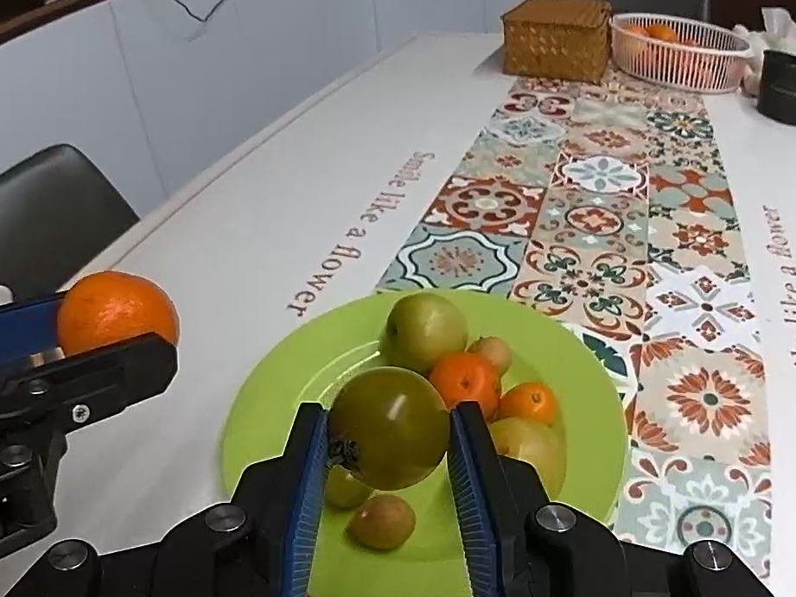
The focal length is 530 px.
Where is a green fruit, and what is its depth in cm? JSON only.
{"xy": [387, 422], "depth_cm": 10.4}
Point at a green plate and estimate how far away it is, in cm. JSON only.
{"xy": [416, 581], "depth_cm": 20.9}
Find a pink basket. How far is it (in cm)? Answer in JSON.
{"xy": [709, 55], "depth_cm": 63.9}
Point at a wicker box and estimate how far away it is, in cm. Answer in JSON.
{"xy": [555, 36], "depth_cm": 71.0}
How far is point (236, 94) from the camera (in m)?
1.29
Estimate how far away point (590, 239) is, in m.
0.42
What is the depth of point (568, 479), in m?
0.24
